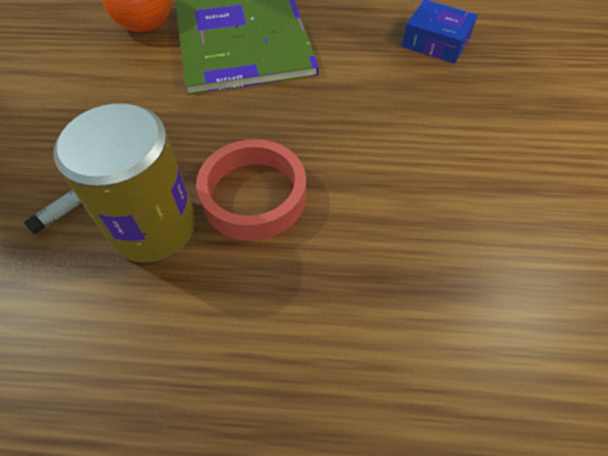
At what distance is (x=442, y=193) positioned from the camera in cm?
41.9

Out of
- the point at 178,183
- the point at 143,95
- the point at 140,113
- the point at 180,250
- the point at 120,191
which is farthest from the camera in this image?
the point at 143,95

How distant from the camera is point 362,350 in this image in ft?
1.118

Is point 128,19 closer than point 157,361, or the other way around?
point 157,361

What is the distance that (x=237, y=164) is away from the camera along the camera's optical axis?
43.3 centimetres

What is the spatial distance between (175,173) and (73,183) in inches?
2.69

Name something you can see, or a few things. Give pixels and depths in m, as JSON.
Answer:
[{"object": "box", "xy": [439, 30], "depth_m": 0.501}]

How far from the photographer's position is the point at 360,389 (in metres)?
0.325

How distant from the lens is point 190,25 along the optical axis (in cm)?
54.0

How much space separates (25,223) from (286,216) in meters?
0.221

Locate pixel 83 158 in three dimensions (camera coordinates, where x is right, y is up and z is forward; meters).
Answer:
(-0.144, 0.045, 0.298)

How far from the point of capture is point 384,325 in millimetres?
351

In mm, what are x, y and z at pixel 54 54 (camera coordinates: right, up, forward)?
(-288, 200, 530)

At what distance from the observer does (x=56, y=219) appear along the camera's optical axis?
405 mm

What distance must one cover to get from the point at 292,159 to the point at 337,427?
223 mm

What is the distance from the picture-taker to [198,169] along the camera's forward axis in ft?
1.430

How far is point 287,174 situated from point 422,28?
0.235m
